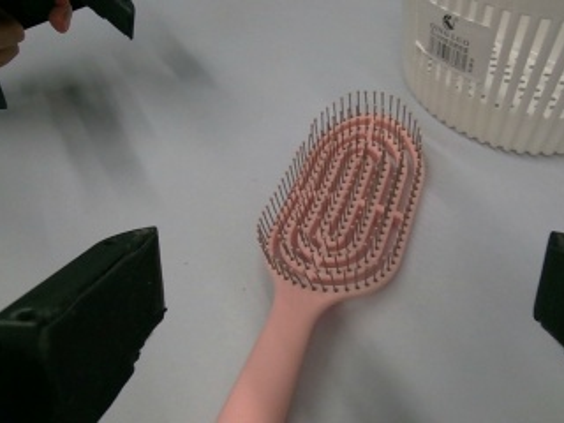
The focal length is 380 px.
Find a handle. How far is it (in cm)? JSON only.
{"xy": [259, 399], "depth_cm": 14.4}
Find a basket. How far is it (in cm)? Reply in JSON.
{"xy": [536, 74], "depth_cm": 17.7}
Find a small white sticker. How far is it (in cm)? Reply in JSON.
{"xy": [453, 39], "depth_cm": 19.1}
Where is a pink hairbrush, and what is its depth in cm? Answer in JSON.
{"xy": [333, 224], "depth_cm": 19.9}
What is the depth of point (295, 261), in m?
0.186
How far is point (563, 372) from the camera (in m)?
0.155
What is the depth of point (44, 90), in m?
0.339
